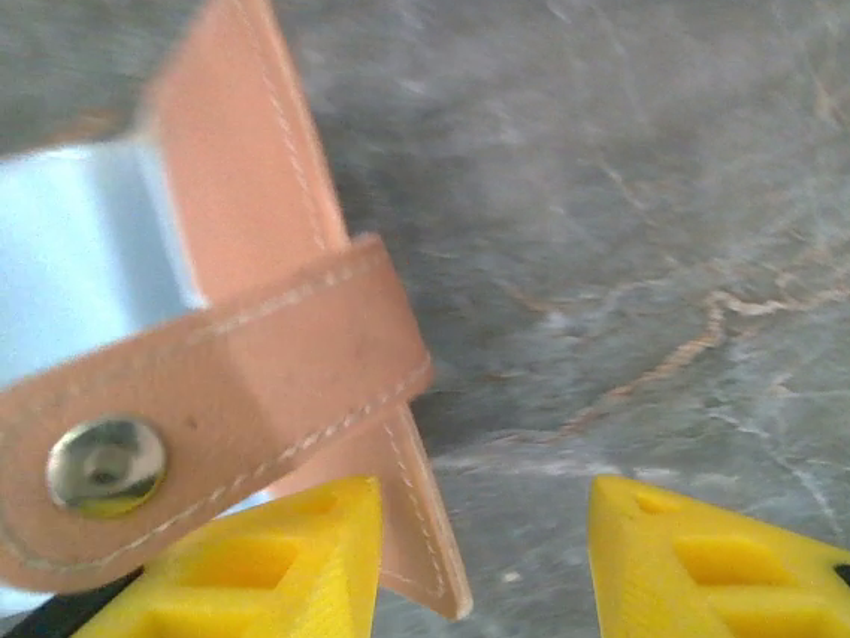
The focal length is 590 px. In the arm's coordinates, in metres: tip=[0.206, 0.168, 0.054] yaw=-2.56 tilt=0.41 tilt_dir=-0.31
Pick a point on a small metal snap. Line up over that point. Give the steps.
Small metal snap: at (117, 453)
Spot straight below the gripper: (533, 414)
Offset right in the picture ~ -0.030 m
Offset up in the picture ~ 0.022 m, ignoring height (the point only appears below the landing spot because of the viewpoint)
Picture right, in the arm's axes = (cos(yaw), sin(yaw)) = (cos(-2.56), sin(-2.56)) = (-0.836, -0.549)
Picture up, in the arm's axes = (-sin(yaw), cos(yaw)) = (0.549, -0.836)
Move = offset right * picture right + offset up * picture up = -0.030 * (-0.836, -0.549) + 0.022 * (0.549, -0.836) = (0.037, -0.002) m
Goal = tip + move = (0.206, 0.168) + (0.037, -0.002) = (0.243, 0.166) m
Distance to move = sqrt(0.037**2 + (-0.002)**2) = 0.037 m
Lined up before the move (within 0.02 m)? 0.037 >= 0.02, so no
